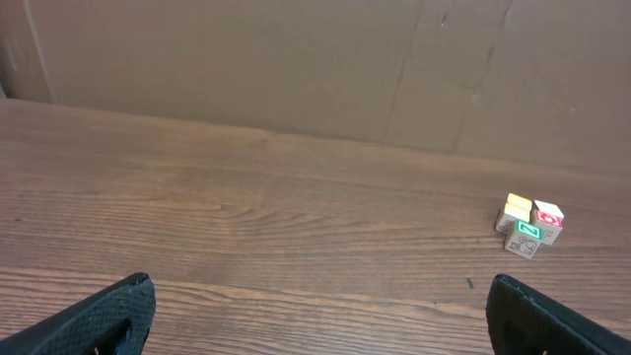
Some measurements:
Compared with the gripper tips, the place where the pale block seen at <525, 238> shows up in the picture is higher.
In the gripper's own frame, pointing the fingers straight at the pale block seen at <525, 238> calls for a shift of 24.7 cm to the right and 15.6 cm down.
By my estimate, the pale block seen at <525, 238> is 37.5 cm from the camera.
